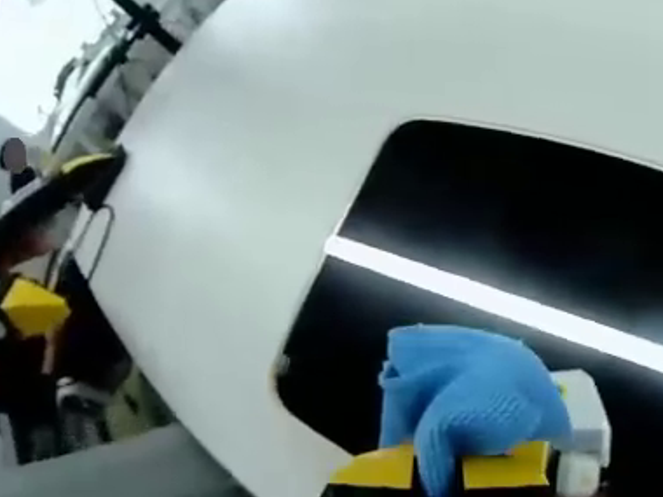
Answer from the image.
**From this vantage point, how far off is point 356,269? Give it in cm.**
Approximately 16.8cm

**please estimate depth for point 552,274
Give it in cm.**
Approximately 11.9cm

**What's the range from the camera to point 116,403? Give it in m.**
Approximately 1.234m

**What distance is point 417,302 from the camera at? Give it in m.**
Approximately 0.145m

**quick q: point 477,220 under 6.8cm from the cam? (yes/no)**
No

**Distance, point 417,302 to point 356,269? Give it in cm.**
Approximately 3.5cm

